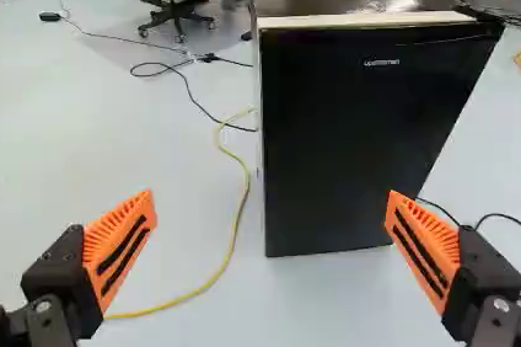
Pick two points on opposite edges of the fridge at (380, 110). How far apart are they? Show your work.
Physical size ≈ 46.6 cm
Edges: (258, 117), (463, 106)
Size in the image = √((463 - 258)² + (117 - 106)²) = 205 px
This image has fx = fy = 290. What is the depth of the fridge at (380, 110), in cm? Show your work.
Depth = focal length · physical size / size in the image = 290 · 46.6 / 205 = 65.9 cm
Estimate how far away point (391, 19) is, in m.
0.574
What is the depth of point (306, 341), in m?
0.820
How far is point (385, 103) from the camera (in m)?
0.636
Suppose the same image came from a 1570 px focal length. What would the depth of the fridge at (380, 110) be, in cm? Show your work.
Depth = focal length · physical size / size in the image = 1570 · 46.6 / 205 = 356.9 cm
